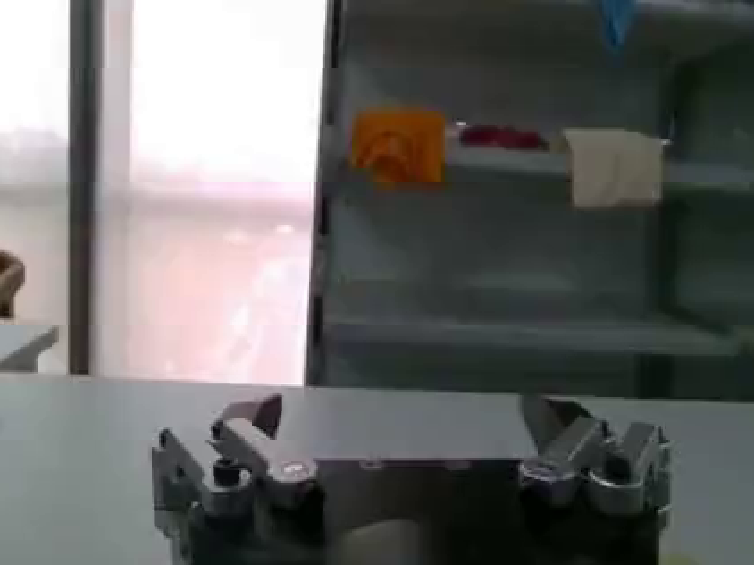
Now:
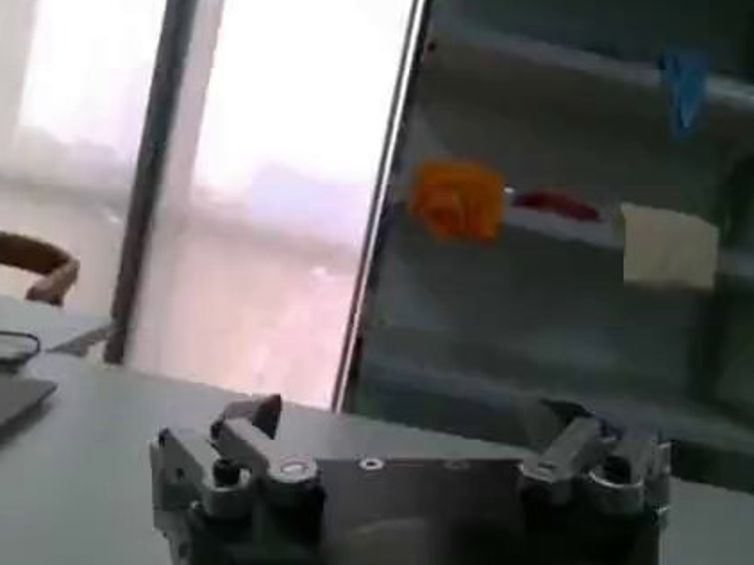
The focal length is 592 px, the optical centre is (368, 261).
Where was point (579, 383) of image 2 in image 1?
[543, 311]
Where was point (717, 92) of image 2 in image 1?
[647, 1]
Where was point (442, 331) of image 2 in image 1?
[404, 279]
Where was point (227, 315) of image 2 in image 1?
[188, 293]
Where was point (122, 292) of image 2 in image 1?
[76, 286]
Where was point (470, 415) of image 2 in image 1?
[443, 357]
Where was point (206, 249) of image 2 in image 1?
[155, 230]
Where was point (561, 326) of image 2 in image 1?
[521, 257]
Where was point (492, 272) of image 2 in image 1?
[446, 214]
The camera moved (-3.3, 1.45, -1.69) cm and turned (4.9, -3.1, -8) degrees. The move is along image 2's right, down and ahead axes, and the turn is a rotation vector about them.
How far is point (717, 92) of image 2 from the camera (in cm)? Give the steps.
In image 1: (647, 1)
Lens distortion: small
With the camera's turn undone = (647, 1) rotated by (-4.9, 3.1, 8) degrees = (708, 96)
Disparity in x = 708 - 717 = -9 px, too small to triangulate
Depth ≈ 125.9 cm
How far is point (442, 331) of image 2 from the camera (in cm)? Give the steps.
In image 1: (404, 279)
Lens distortion: small
With the camera's turn undone = (404, 279) rotated by (-4.9, 3.1, 8) degrees = (430, 337)
Disparity in x = 430 - 442 = -12 px
Pixels from centre = 430 - 368 = 62 px
Depth = (focal length × move right - pixels from centre × move ahead) / disparity = (592 × (-3.3) - 62 × (-1.69)) / (-12) = (-1953.6 - (-104.78)) / (-12) = -1848.82 / (-12) = 154.1 cm
